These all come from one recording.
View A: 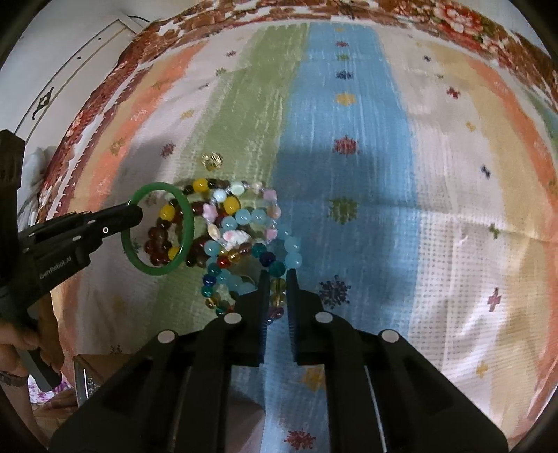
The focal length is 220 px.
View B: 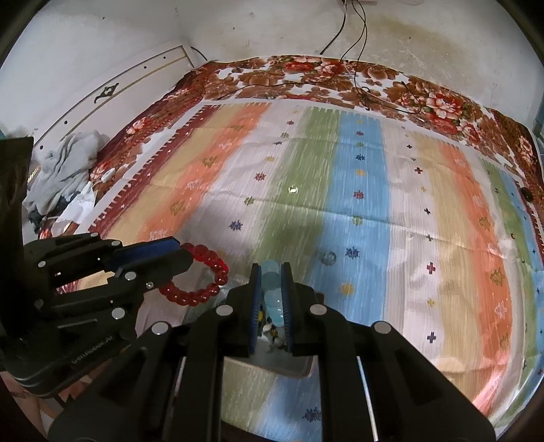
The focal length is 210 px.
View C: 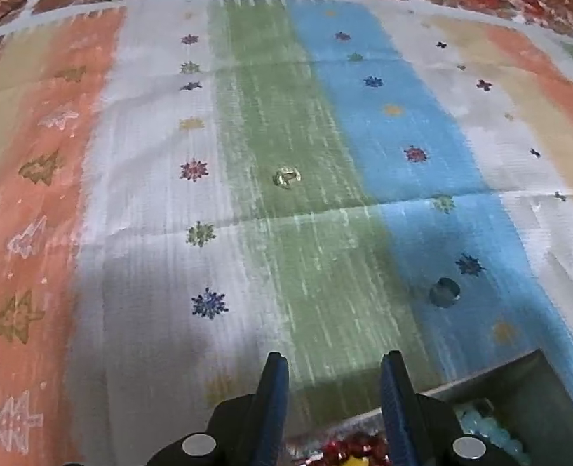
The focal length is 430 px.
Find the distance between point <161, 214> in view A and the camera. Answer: 0.164 m.
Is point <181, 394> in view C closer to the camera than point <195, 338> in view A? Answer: No.
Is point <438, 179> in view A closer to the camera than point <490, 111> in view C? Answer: Yes.
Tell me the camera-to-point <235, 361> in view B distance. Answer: 0.214 m.
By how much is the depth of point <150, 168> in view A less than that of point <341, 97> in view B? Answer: 0.401 m.
